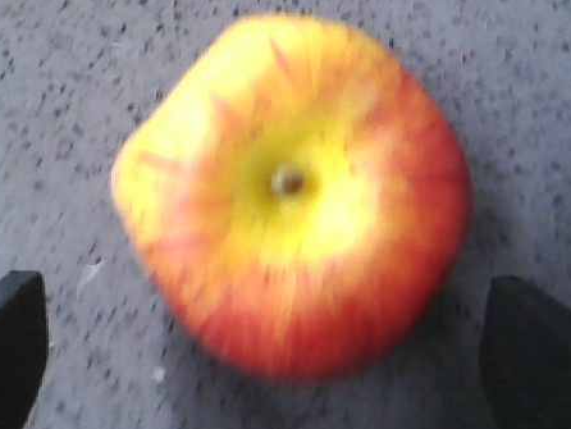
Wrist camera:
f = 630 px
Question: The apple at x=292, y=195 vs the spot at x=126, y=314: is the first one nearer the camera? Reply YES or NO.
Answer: YES

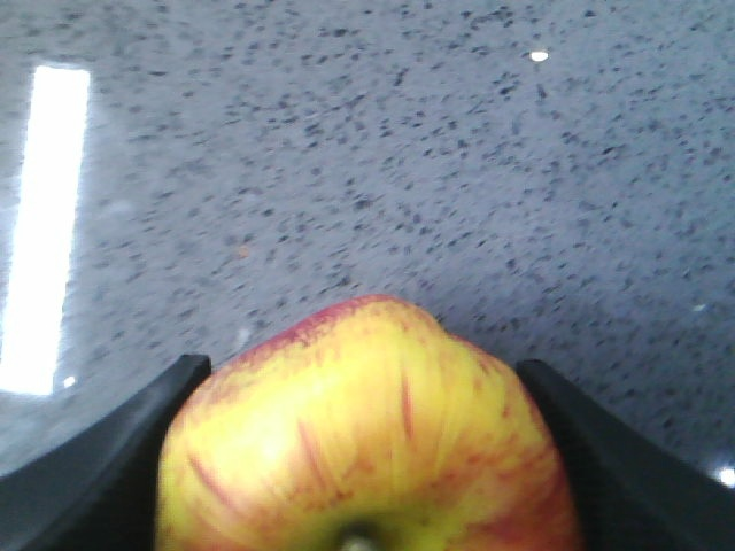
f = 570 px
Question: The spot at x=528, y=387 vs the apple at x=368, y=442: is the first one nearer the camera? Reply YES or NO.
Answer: NO

